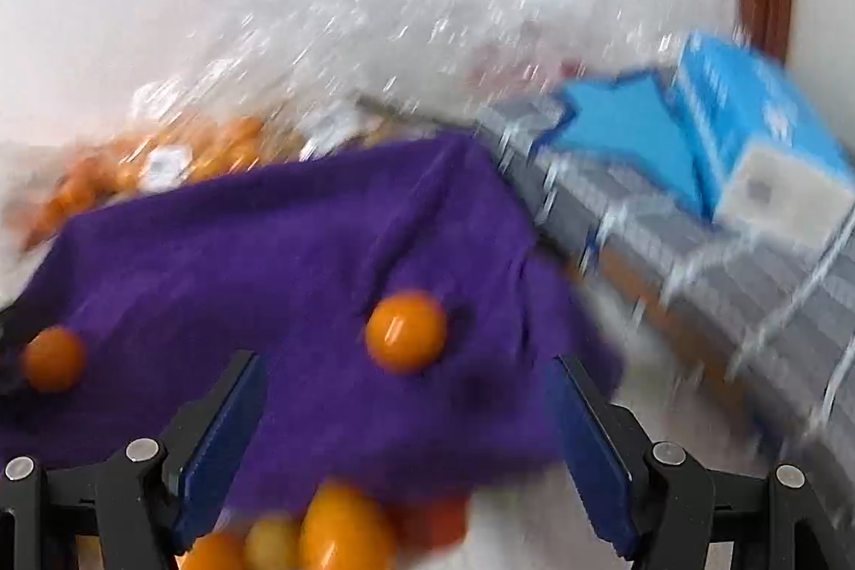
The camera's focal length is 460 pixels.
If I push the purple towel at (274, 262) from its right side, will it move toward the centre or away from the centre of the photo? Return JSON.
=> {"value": "away from the centre"}
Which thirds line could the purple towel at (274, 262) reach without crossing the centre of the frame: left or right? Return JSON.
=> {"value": "left"}
